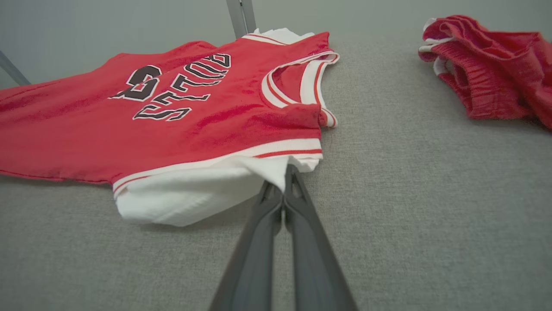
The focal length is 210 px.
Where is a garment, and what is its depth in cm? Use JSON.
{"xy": [499, 74], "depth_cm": 15.1}
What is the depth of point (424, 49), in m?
0.23
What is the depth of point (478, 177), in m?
0.15
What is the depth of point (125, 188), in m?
0.14
